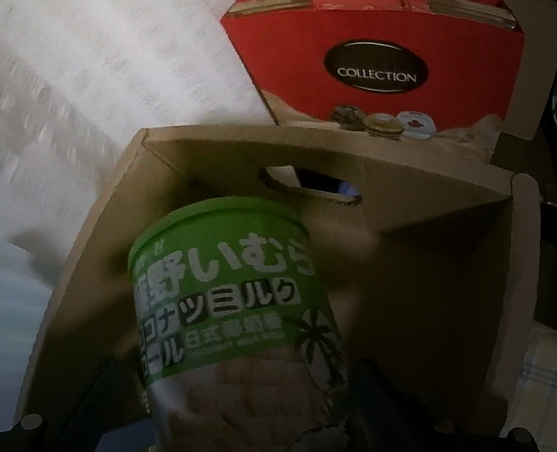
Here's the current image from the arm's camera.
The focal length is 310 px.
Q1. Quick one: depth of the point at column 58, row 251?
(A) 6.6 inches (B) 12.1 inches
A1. A

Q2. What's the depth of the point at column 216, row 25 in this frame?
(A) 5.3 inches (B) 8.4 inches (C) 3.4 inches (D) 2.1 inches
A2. B

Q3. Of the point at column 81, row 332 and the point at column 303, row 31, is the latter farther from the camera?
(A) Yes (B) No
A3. A

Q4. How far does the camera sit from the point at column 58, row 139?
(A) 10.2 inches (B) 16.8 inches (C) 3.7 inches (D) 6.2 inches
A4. D

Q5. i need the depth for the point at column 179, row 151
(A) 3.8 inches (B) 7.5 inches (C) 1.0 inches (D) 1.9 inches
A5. B

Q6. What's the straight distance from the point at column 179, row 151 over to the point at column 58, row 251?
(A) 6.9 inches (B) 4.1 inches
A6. B

